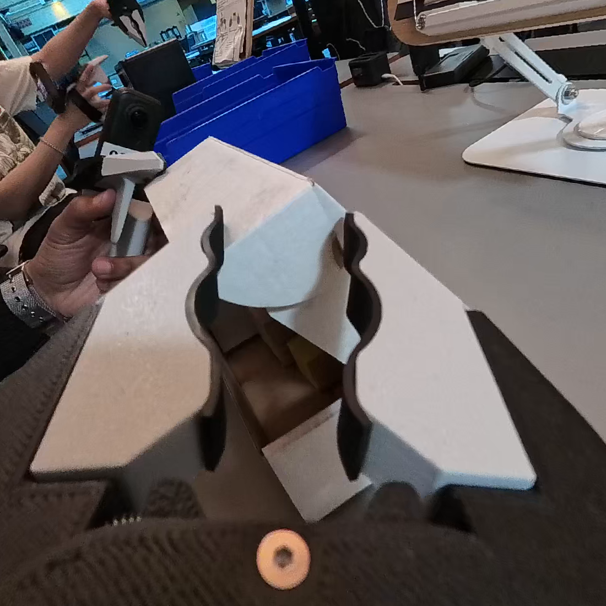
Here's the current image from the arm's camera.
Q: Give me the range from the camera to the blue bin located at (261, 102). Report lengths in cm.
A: 57.3 cm
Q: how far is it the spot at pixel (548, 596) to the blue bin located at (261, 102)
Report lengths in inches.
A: 24.0 in
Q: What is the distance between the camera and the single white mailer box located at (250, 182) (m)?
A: 0.164 m
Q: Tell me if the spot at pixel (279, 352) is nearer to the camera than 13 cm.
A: nope
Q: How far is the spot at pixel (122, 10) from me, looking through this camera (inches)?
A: 42.2 in
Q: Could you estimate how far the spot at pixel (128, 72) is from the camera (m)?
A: 1.040 m
